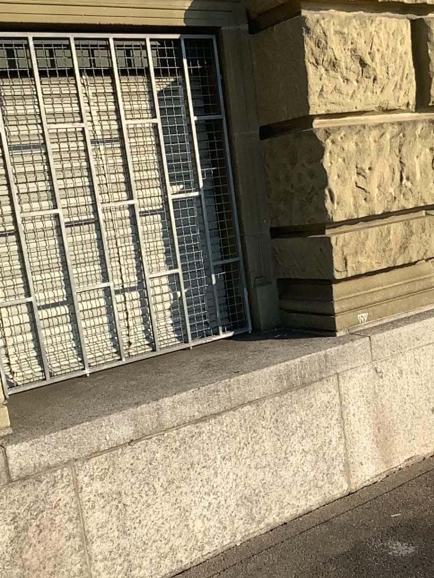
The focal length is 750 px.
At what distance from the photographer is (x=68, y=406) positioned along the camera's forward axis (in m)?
2.92

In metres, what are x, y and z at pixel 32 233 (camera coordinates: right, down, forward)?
(-0.84, -0.25, 3.43)

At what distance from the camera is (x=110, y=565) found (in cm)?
282

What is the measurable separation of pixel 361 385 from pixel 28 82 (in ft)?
6.81

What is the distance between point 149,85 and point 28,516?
2120 millimetres

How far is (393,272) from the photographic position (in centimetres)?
392

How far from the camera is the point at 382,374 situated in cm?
368

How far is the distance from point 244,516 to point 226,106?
6.73 feet

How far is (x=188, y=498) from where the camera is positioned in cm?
302

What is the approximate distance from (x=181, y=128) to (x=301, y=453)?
172 cm

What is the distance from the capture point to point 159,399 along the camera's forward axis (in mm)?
2919

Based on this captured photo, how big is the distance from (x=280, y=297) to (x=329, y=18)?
54.0 inches

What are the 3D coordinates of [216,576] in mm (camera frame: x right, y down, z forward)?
(-2, 1133, 2900)

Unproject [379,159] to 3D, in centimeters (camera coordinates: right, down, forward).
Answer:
(82, -65, 381)

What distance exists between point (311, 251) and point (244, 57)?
1041mm

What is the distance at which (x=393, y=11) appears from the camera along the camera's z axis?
3.86 m

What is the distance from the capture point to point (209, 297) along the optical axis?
3991 mm

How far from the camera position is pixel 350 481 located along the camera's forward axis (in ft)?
11.7
